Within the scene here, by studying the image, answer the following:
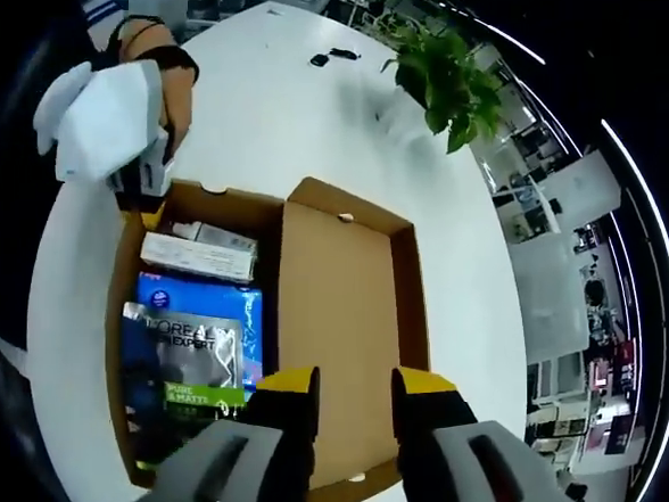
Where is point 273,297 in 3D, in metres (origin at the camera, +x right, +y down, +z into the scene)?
(-0.056, 0.043, 0.214)

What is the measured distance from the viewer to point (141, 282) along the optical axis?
174mm

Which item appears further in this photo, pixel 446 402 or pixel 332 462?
pixel 332 462

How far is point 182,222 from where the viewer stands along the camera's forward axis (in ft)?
0.797

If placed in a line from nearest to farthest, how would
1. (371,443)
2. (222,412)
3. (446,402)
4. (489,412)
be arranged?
(446,402) < (222,412) < (371,443) < (489,412)

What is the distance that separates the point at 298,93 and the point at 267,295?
0.476m

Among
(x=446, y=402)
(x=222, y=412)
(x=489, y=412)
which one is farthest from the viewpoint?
(x=489, y=412)

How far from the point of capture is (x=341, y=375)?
0.694 ft

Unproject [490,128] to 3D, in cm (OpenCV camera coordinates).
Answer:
(33.8, -27.6, 39.4)

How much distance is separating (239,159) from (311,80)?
1.229ft

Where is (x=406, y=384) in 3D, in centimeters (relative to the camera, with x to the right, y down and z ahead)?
(2.9, 5.4, 8.4)

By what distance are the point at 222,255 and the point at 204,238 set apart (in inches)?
2.07

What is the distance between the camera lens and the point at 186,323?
0.590 feet

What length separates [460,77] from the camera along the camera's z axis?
1.201 ft

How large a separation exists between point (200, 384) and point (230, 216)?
0.178m

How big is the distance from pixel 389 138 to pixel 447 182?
0.221 m

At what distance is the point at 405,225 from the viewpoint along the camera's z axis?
304 millimetres

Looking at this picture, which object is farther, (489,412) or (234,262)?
(489,412)

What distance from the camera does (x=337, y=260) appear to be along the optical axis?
0.842 ft

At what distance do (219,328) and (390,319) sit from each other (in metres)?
0.193

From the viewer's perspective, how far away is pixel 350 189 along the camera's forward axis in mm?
420

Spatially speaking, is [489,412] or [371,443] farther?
[489,412]

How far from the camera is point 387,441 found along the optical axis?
0.212 metres
